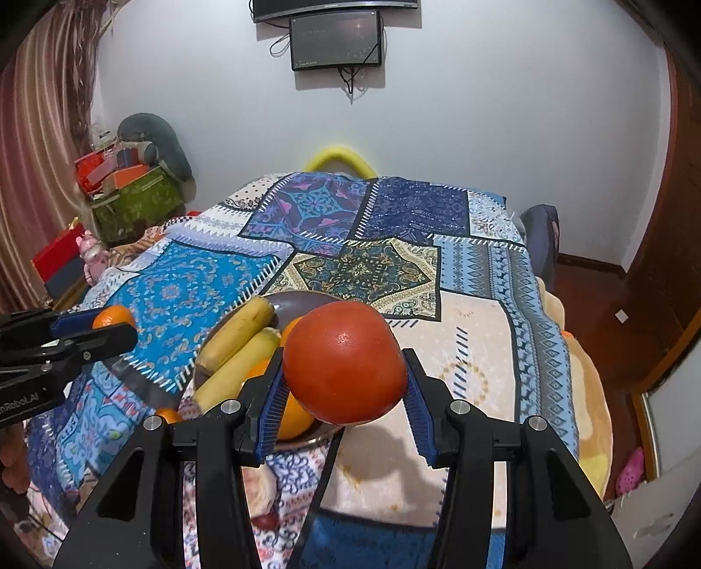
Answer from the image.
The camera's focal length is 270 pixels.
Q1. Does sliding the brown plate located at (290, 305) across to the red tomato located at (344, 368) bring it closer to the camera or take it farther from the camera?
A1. closer

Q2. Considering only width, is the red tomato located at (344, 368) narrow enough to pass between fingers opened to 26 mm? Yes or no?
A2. no

